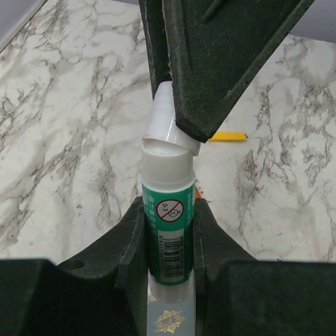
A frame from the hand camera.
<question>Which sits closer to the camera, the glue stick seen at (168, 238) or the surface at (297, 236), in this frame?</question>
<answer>glue stick seen at (168, 238)</answer>
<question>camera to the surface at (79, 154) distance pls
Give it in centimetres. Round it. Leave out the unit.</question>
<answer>49</answer>
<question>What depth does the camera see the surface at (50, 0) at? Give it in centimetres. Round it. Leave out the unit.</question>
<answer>70</answer>
